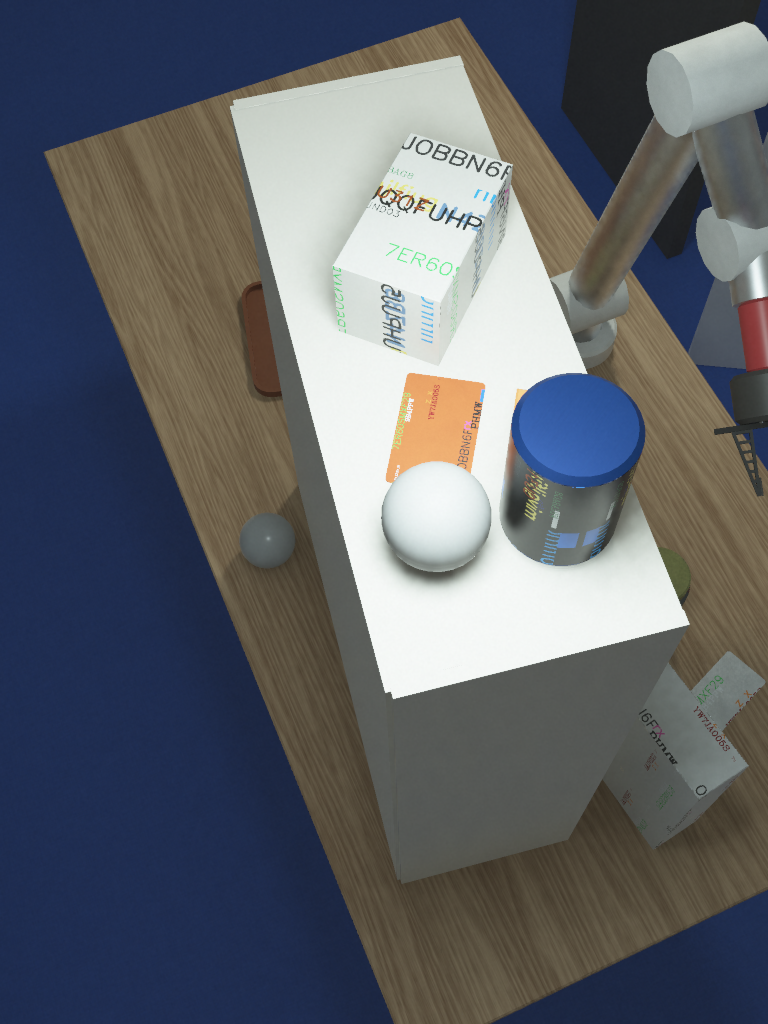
Please tell me the depth of the box at (671, 762) as seen from the camera. Give it in metres.
=> The depth is 1.06m.
Please tell me the depth of the ball at (267, 540) as seen from the camera. Give it in metres.
=> The depth is 1.35m.
Please tell me the depth of the card at (436, 423) as seen from the camera. Give it in metres.
=> The depth is 0.77m.
Please tell me the depth of the surface at (721, 757) as seen from the camera. Give it in metres.
=> The depth is 1.06m.
Please tell me the depth of the surface at (586, 531) as seen from the camera. Give it in metres.
=> The depth is 0.68m.
Please tell me the depth of the surface at (607, 776) as seen from the camera. Give it in metres.
=> The depth is 1.26m.
Okay, the surface at (450, 938) versus the surface at (291, 899): which one's closer to the camera?
=> The surface at (450, 938) is closer to the camera.
